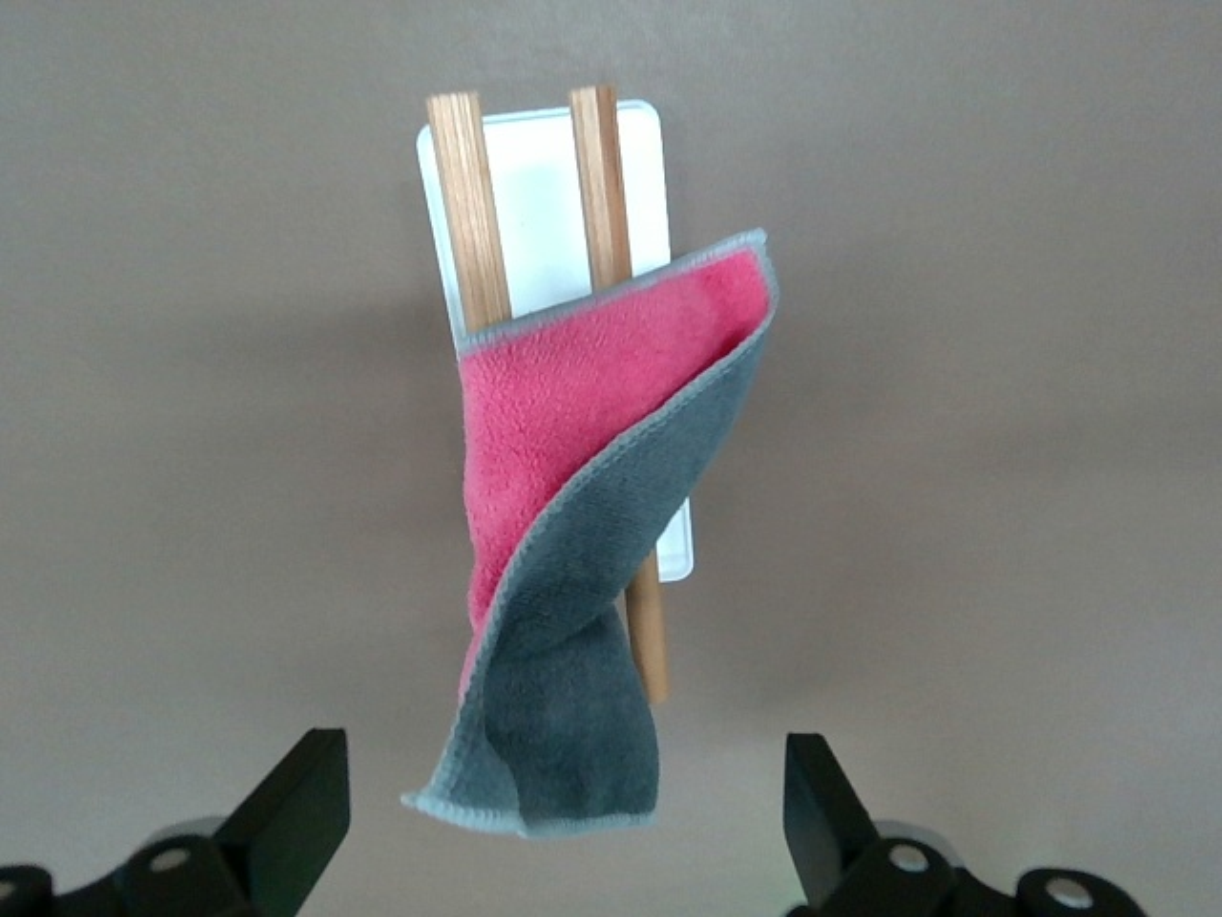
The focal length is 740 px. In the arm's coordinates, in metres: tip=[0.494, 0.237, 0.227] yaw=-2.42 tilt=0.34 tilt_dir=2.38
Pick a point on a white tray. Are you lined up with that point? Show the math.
White tray: at (531, 161)
Where the gripper would land: (576, 567)
Offset right in the picture: about -0.019 m
Offset up in the picture: about 0.114 m
Picture right, in the arm's axes = (cos(yaw), sin(yaw)) = (cos(-2.42), sin(-2.42)) = (-0.751, -0.661)
Picture up, in the arm's axes = (-sin(yaw), cos(yaw)) = (0.661, -0.751)
Move = offset right * picture right + offset up * picture up = -0.019 * (-0.751, -0.661) + 0.114 * (0.661, -0.751) = (0.090, -0.073) m
Target = tip + move = (0.494, 0.237) + (0.090, -0.073) = (0.584, 0.164) m
Length of the move = sqrt(0.090^2 + (-0.073)^2) = 0.116 m
Lined up (within 0.02 m)? 0.116 >= 0.02, so no
